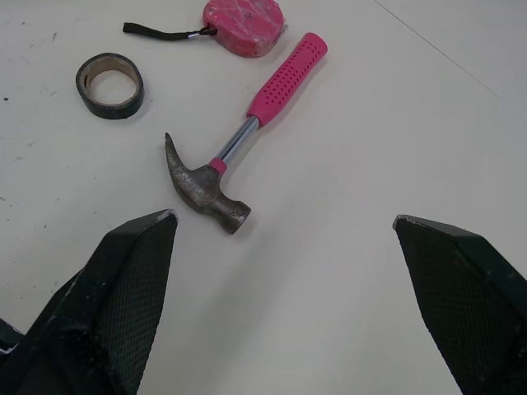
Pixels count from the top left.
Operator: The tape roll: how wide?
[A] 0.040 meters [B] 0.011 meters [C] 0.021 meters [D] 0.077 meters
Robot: A
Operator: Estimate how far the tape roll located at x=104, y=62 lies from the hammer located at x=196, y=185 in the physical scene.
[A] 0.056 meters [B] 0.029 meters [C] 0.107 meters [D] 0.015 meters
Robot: C
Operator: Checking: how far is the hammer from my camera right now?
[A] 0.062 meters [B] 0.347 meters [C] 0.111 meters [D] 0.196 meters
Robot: D
